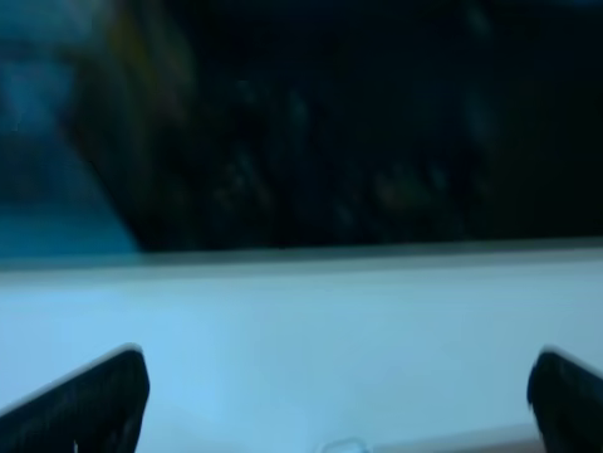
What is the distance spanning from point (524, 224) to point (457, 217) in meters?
0.123

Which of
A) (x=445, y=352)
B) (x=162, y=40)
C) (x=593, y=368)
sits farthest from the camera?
(x=593, y=368)

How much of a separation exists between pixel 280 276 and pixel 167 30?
34.8 centimetres

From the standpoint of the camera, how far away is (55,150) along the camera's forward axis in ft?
1.747

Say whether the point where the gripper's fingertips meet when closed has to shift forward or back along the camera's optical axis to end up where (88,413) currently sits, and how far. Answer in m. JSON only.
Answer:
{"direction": "back", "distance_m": 0.017}

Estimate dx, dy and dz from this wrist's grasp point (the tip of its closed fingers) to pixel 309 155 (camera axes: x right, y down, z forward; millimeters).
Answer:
(5, -132, 473)

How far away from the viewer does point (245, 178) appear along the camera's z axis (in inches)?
22.34

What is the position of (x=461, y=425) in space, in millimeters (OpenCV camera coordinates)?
(294, 365, 721)

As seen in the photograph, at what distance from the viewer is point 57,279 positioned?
0.563 metres

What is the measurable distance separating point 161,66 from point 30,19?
14.6 cm

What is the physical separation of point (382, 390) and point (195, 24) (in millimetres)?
605

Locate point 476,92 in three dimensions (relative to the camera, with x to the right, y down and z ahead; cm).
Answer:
(25.4, -19.4, 57.0)

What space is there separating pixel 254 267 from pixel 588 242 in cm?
57.5

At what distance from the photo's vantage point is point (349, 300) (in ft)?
2.018

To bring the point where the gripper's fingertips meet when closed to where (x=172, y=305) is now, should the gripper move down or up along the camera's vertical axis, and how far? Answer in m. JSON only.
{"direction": "down", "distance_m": 0.074}

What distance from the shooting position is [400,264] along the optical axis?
24.97 inches

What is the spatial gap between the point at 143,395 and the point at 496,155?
2.041 feet

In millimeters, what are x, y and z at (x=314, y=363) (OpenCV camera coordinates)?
(21, 211, 632)

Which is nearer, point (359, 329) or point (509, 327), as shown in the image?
point (359, 329)

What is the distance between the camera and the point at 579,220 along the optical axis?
0.651m

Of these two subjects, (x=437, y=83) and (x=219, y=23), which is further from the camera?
(x=437, y=83)

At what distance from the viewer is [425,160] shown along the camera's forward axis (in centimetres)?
58.9

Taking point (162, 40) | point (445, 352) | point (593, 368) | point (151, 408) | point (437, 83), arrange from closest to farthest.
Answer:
1. point (162, 40)
2. point (437, 83)
3. point (151, 408)
4. point (445, 352)
5. point (593, 368)

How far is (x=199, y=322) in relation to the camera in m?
0.587

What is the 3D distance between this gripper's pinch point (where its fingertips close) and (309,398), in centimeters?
60.3

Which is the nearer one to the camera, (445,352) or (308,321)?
(308,321)

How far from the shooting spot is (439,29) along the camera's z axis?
542 mm
